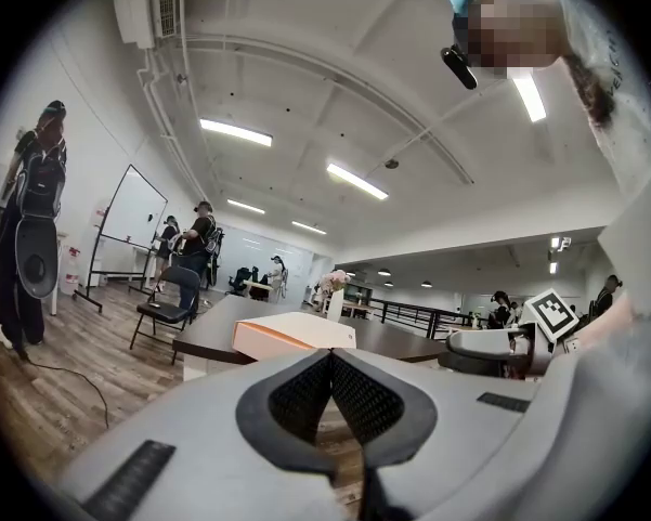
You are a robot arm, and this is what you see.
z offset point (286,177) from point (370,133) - 188 centimeters
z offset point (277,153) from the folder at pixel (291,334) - 313 centimeters
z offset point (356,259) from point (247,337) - 526 centimeters
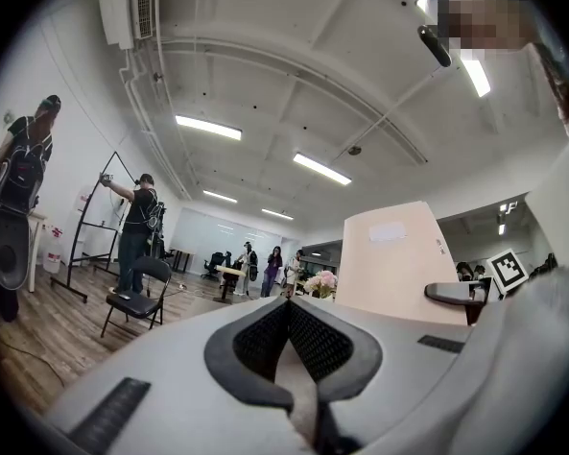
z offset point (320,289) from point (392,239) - 33 centimeters
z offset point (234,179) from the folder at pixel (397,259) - 496 centimeters
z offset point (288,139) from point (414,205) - 267 centimeters
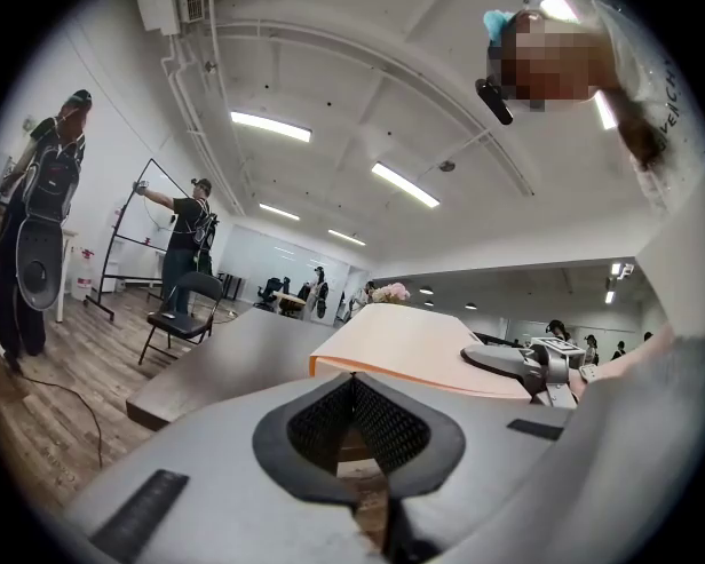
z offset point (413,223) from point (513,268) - 251 centimeters
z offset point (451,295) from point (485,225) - 417 centimeters
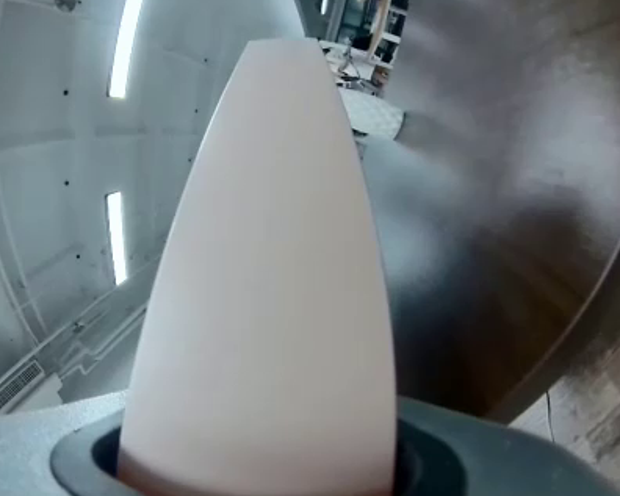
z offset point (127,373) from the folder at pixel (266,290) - 247 centimeters
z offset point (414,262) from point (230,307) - 18 centimeters
